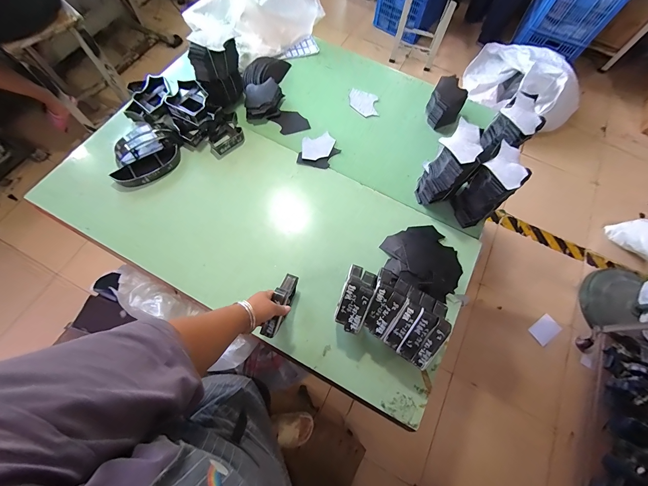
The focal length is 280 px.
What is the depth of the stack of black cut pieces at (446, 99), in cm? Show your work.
Opposite edges: (458, 77), (433, 129)
True size: about 19.2 cm
Size in pixels = sqrt((458 - 433)^2 + (129 - 77)^2) = 58 px
Depth = focal length * true size / size in pixels = 280 * 19.2 / 58 = 92.7 cm
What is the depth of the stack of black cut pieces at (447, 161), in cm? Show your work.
Opposite edges: (470, 122), (424, 205)
True size: about 26.6 cm
Size in pixels = sqrt((470 - 424)^2 + (205 - 122)^2) = 95 px
Depth = focal length * true size / size in pixels = 280 * 26.6 / 95 = 78.4 cm
